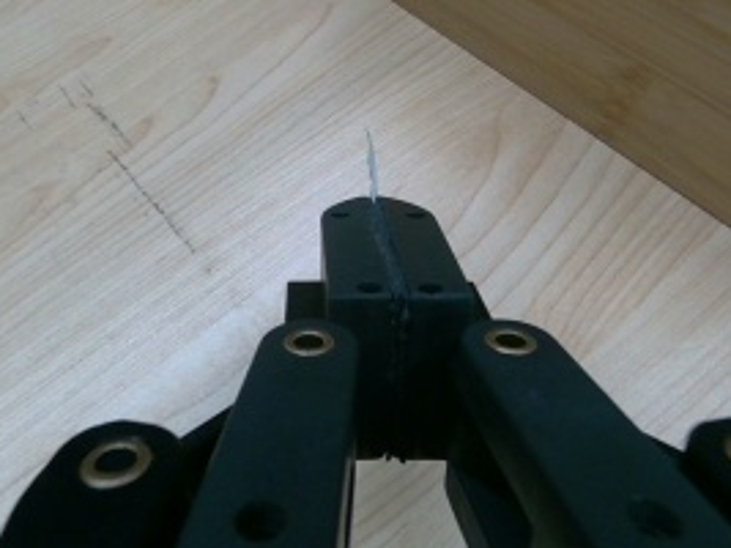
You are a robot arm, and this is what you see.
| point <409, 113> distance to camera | 0.233 m |
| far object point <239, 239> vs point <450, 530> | point <239, 239> |
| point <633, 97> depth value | 0.200 m |
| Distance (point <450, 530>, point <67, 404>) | 0.124 m |
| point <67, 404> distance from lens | 0.186 m |
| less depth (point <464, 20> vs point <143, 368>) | point <143, 368> |
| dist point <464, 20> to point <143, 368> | 0.179 m |
